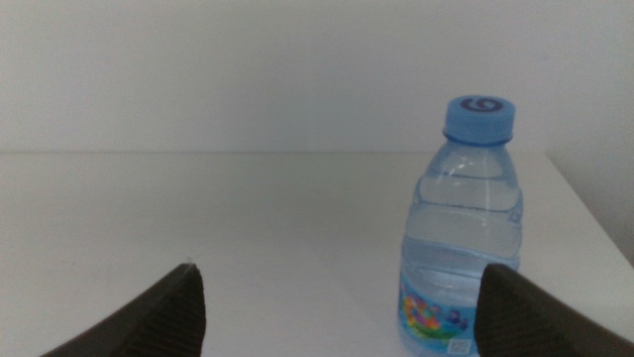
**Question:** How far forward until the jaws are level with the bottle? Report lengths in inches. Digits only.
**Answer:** 4.2

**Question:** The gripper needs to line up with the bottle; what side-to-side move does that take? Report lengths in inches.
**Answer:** 2.7 right

